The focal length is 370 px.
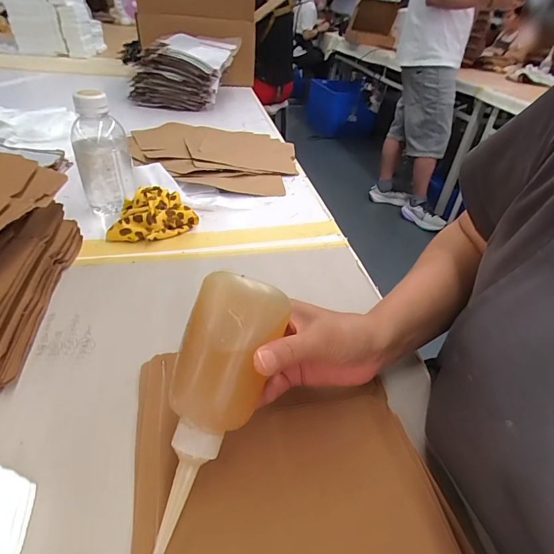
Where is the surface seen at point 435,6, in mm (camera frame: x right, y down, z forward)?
(721, -1229, 1691)

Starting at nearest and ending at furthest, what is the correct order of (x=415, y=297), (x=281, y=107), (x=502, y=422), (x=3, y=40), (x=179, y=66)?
(x=502, y=422) < (x=415, y=297) < (x=179, y=66) < (x=3, y=40) < (x=281, y=107)

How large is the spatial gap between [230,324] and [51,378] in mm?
194

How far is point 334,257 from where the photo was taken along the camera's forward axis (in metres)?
0.486

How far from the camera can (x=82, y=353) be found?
34.0 centimetres

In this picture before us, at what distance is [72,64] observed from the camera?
140.4cm

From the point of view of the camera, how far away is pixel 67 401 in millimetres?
298

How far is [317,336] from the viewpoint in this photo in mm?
255

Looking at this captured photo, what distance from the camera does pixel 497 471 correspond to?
20.2 centimetres

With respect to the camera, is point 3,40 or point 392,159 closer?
point 3,40

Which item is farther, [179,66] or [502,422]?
[179,66]

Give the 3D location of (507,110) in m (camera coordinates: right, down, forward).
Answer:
(1.156, -0.833, 1.861)

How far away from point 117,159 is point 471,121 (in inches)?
82.98

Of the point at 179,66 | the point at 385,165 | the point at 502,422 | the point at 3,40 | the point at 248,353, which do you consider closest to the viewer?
the point at 502,422

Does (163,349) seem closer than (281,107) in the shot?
Yes

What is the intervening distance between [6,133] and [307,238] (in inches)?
25.86

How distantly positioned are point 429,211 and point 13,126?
215.3 cm

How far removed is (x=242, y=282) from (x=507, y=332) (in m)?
0.155

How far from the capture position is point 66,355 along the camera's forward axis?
337mm

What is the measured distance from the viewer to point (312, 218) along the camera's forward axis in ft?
1.849

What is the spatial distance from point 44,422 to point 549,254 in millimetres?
351

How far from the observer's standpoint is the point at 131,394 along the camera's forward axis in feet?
1.020

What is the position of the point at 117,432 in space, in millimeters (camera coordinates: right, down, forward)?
(-121, 118, 281)
